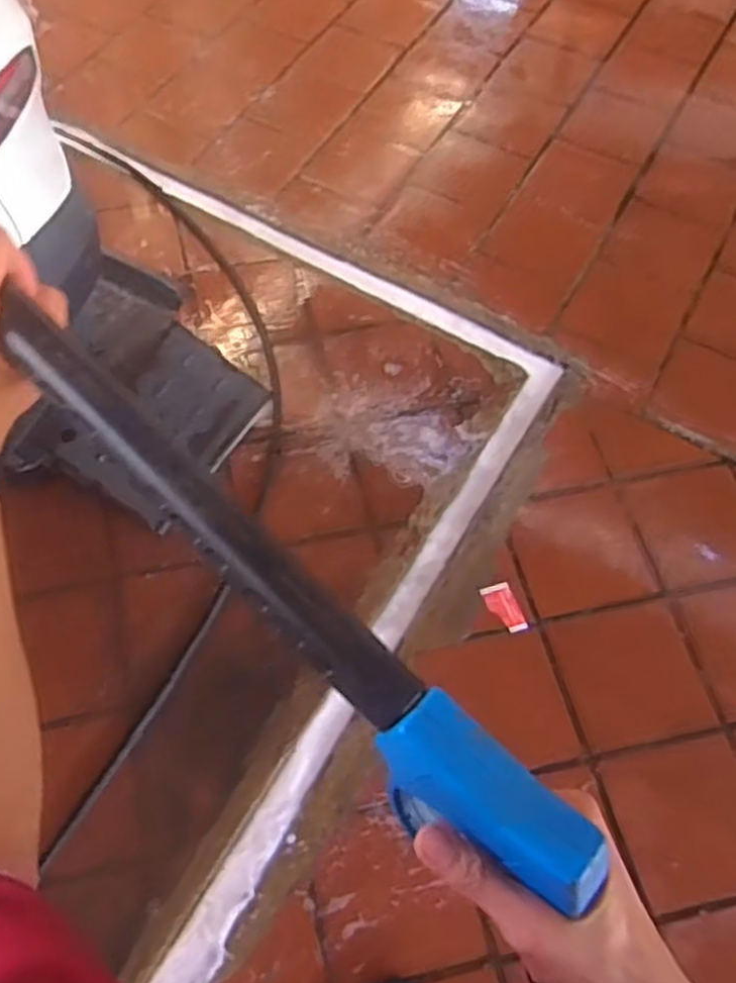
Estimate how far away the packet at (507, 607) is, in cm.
179.9
